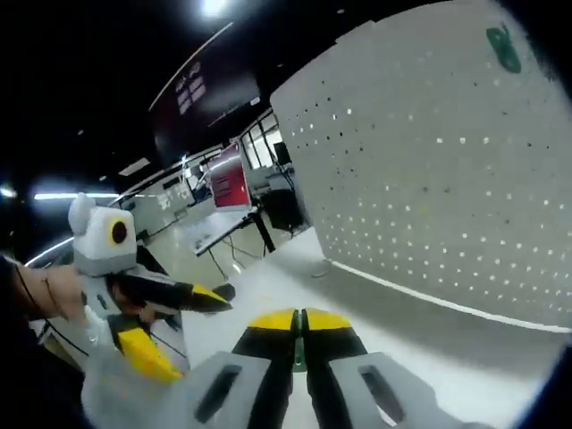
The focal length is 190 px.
the point at 159,204 depth value - 4853 millimetres.
distance camera to the point at 355,143 - 221 millimetres.
depth at the point at 332,246 - 382 millimetres.
range to the point at 397,341 - 192 millimetres.
distance camera to the point at 397,312 - 237 millimetres.
viewer distance to the point at 459,213 - 146 millimetres.
distance from the point at 159,204 to the point at 397,312 - 6498 millimetres.
